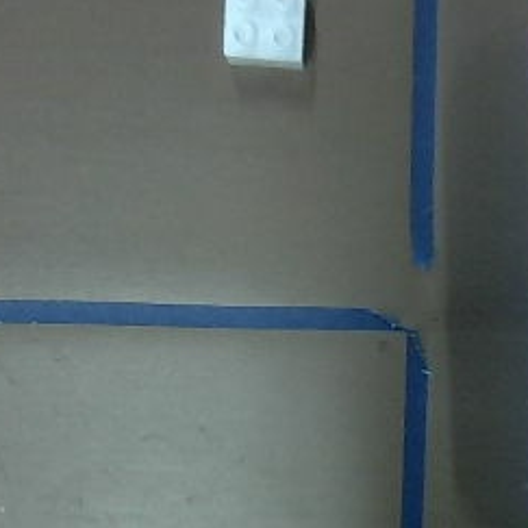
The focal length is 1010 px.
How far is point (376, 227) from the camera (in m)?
0.44
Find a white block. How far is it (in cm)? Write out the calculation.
Pixel: (261, 33)
Edge pixels: (224, 17), (302, 20)
Size in pixels = √((302 - 224)² + (20 - 17)²) = 78 px
Physical size ≈ 3.2 cm
Distance = focal length · physical size / size in pixels = 1010 · 3.2 / 78 = 41.4 cm
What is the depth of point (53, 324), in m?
0.44
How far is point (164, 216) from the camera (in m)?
0.44
